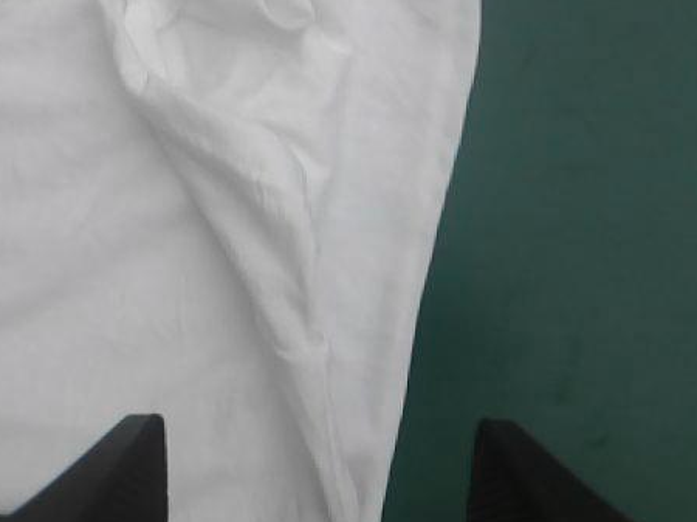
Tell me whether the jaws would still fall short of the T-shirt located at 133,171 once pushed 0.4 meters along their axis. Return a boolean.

false

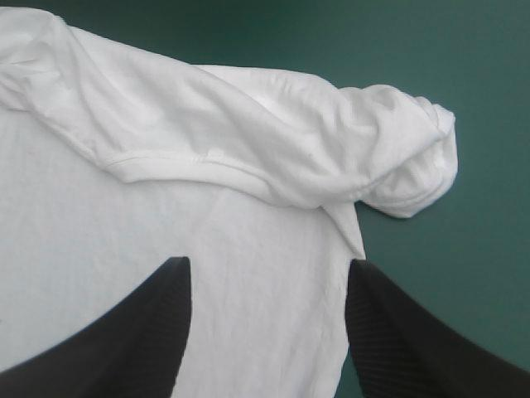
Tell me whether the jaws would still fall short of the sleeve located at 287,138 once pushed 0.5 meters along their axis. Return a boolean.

false

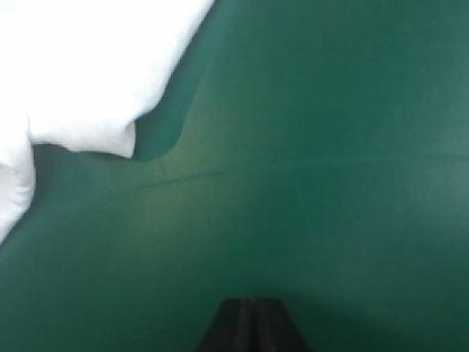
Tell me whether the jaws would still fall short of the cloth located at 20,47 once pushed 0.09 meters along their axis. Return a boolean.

false

